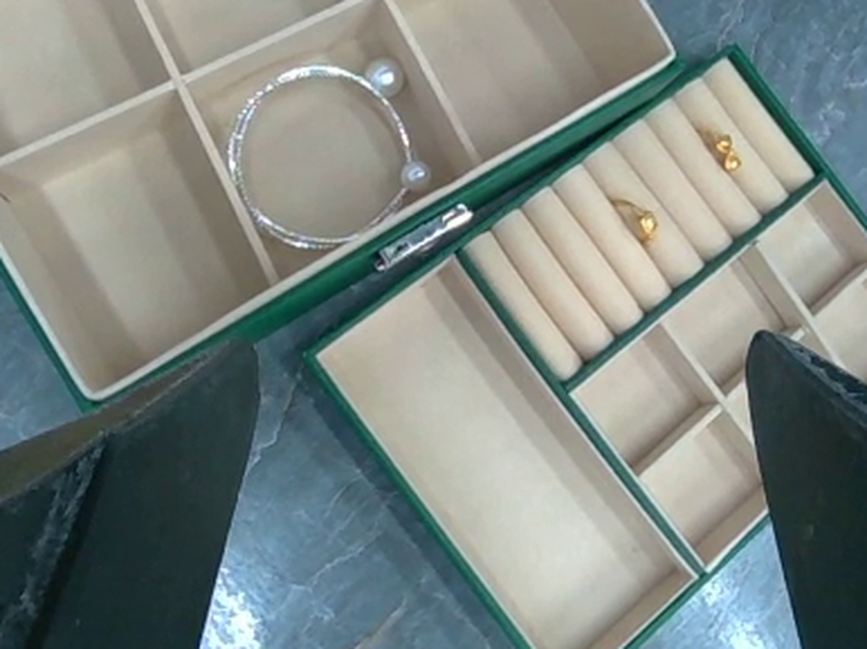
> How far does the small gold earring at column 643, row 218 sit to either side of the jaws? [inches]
2.1 in to the right.
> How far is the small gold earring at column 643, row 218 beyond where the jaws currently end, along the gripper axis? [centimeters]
It's 14.2 cm.
